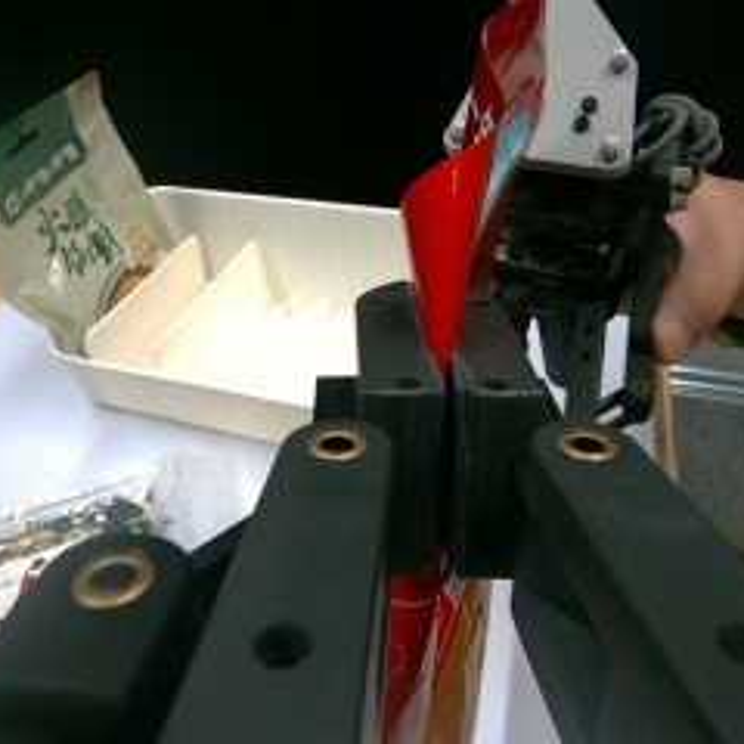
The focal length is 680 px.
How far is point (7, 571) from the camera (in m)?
0.339
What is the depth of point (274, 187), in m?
0.903
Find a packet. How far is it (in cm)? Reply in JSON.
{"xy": [38, 203], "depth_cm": 39.2}
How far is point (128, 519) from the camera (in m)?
0.361
